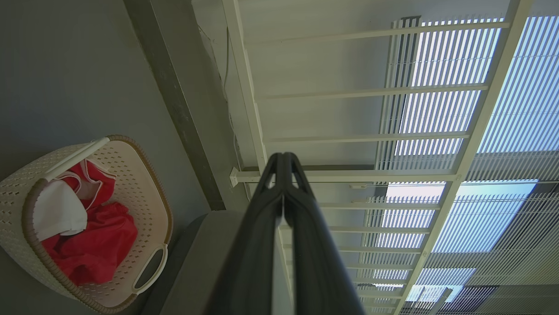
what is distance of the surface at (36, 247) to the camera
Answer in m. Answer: 0.250
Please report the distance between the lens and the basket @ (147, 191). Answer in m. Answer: 0.490
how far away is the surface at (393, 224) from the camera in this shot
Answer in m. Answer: 1.247
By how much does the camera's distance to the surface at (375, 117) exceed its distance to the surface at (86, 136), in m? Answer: 0.607
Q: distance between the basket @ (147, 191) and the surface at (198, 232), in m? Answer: 0.265
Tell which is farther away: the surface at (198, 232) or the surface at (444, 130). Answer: surface at (444, 130)
